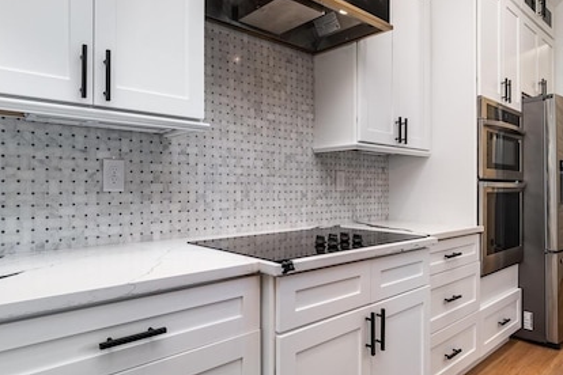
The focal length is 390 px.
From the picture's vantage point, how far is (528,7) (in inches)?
124

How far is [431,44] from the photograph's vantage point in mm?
2623

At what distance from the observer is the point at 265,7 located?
1.66 m

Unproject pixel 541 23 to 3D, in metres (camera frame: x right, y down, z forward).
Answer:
(2.27, -1.43, 3.40)

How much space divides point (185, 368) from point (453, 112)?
2.24 m

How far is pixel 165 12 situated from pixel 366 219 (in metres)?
1.82

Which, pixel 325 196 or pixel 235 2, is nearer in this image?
pixel 235 2

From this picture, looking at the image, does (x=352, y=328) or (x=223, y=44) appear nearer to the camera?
(x=352, y=328)

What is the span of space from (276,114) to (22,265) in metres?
1.33

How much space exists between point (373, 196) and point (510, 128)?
3.46 feet

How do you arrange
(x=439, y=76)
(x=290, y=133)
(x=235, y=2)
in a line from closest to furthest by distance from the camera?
(x=235, y=2) → (x=290, y=133) → (x=439, y=76)

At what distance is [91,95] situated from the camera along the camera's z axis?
3.78 feet

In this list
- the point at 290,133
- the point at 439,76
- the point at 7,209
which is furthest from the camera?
the point at 439,76

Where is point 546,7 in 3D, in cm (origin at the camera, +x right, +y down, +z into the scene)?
(237, -162, 349)

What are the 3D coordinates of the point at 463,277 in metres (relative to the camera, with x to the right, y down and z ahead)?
(1.03, 0.51, 2.25)

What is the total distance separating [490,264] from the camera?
2.49m

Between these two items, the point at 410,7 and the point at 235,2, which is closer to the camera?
the point at 235,2

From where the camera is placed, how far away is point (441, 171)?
8.46 feet

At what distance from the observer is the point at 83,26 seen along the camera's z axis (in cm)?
114

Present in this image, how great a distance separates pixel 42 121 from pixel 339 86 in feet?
4.68

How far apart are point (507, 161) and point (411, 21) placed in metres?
1.16

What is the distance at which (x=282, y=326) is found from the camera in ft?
3.99

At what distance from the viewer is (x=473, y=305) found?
2.34 metres
